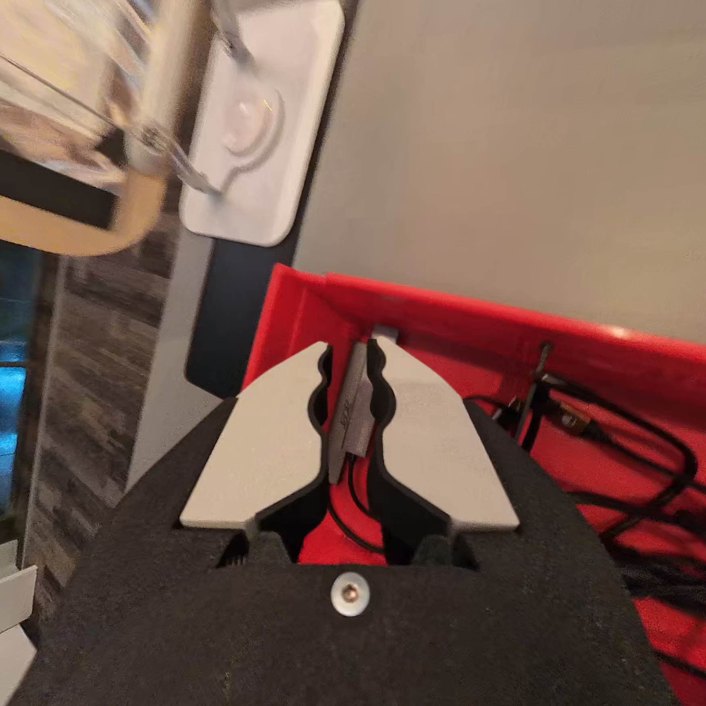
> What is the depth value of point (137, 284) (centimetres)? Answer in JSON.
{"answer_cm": 169.5}
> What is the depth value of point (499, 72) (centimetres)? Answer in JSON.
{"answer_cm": 23.7}
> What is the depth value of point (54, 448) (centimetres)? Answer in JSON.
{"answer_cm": 210.1}
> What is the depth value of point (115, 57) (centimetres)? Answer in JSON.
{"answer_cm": 18.1}
